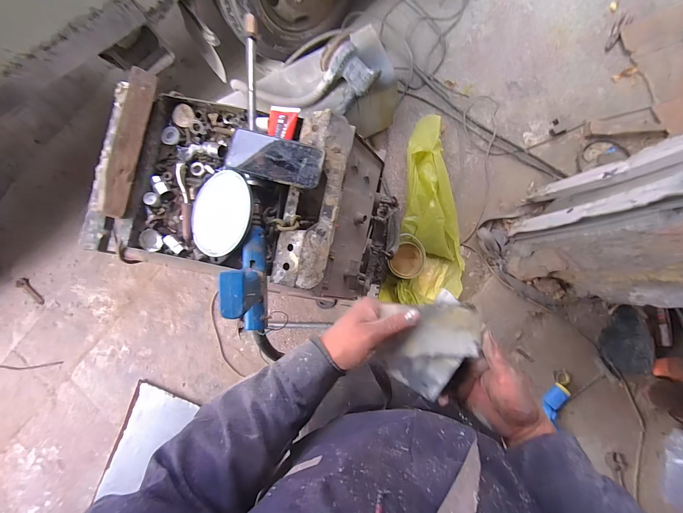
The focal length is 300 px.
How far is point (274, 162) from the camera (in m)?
0.507
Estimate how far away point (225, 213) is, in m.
0.526
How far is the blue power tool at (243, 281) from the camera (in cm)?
45.1
